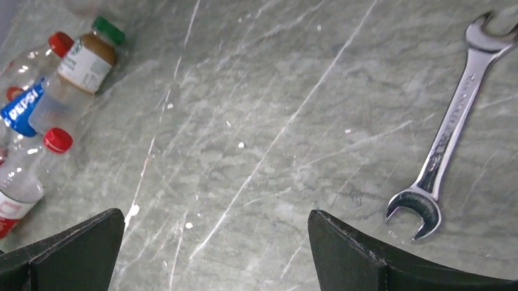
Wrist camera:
the PEPSI-labelled bottle at pixel (25, 109) sideways correction ... 282 millimeters left
the PEPSI-labelled bottle at pixel (25, 109) approach depth from the jaw tips ... 279 millimeters
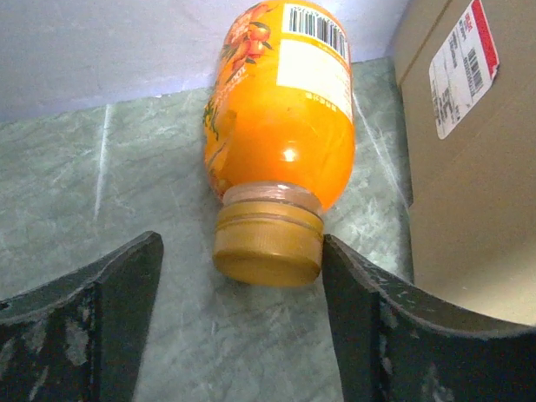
the orange cap at pixel (268, 247) sideways correction ... 10 millimeters right
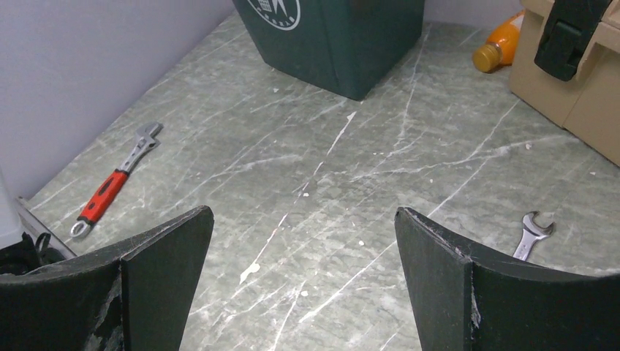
the tan toolbox at pixel (577, 88) sideways correction ... 316 millimeters right
